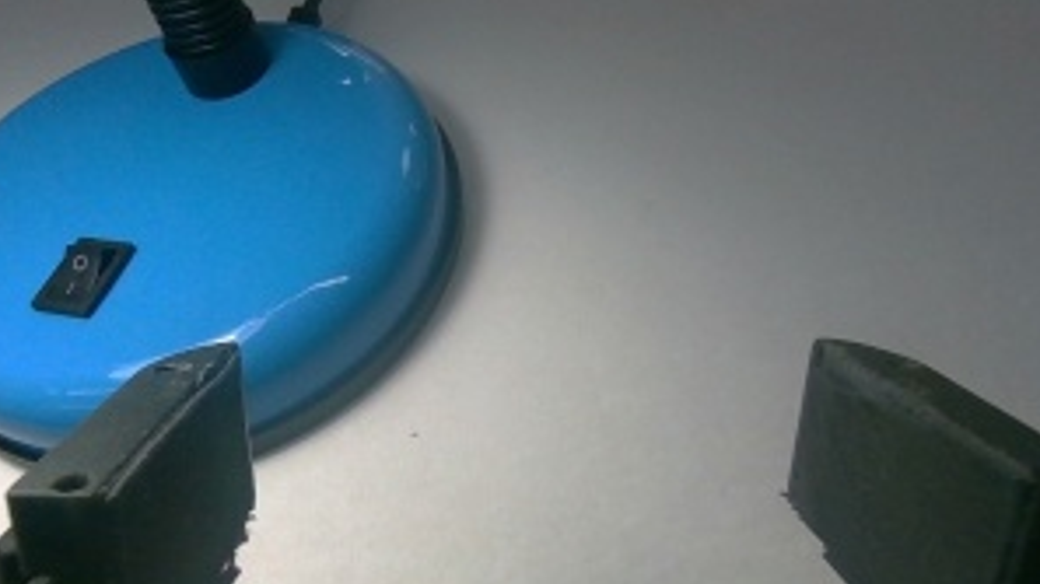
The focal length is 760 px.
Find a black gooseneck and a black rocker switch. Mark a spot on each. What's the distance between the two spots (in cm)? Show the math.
Black gooseneck: at (197, 29), depth ≈ 18.5 cm
Black rocker switch: at (85, 278), depth ≈ 16.7 cm
Offset in the image plane ≈ 6.6 cm
Depth offset = 18.5 − 16.7 = 1.8 cm
Distance = √(offset in the image plane² + depth offset²) = √(6.6² + 1.8²) = 6.8 cm
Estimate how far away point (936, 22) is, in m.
0.212
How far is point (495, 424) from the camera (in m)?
0.163
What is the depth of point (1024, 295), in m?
0.162
